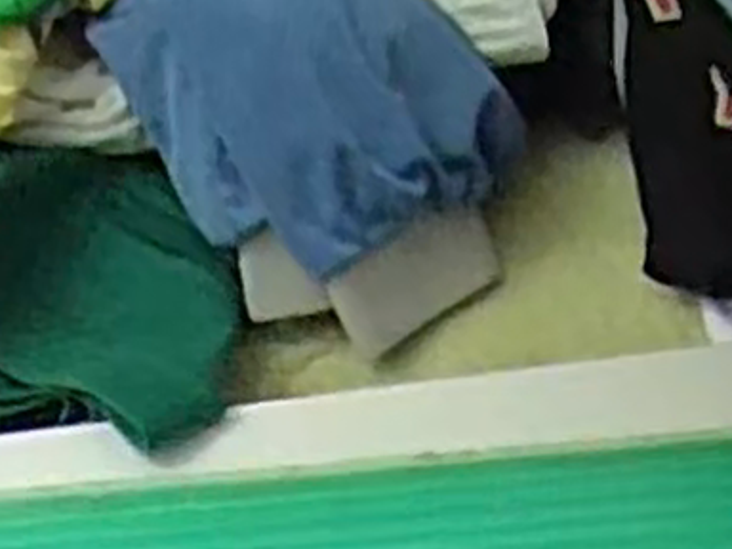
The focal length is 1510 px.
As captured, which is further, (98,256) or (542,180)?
(542,180)

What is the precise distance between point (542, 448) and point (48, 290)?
0.751 feet

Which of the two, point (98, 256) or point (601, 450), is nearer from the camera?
point (601, 450)

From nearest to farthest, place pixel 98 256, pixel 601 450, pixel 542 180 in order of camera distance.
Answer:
pixel 601 450
pixel 98 256
pixel 542 180

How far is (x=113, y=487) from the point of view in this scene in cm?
60.7

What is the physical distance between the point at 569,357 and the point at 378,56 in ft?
0.534

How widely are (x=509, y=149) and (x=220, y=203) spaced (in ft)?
0.460

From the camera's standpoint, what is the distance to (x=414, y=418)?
635 millimetres

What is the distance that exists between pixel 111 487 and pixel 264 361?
0.110 m

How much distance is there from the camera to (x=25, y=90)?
690mm

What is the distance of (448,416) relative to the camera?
637 mm

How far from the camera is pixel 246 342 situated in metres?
0.688

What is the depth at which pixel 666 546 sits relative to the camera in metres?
0.583

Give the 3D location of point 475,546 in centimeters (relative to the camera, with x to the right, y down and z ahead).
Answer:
(4.3, 10.7, 59.8)

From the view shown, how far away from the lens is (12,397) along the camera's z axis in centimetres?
63.9

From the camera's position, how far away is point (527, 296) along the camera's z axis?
2.367 feet

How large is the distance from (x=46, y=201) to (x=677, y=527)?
31.5 cm

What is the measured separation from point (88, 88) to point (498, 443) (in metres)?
0.259

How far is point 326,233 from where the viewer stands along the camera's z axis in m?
0.654

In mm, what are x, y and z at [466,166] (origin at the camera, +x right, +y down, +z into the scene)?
(45, -49, 688)

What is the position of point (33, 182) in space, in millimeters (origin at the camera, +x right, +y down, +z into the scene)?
(-155, -43, 695)

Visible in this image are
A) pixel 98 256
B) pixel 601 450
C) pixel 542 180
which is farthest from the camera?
pixel 542 180
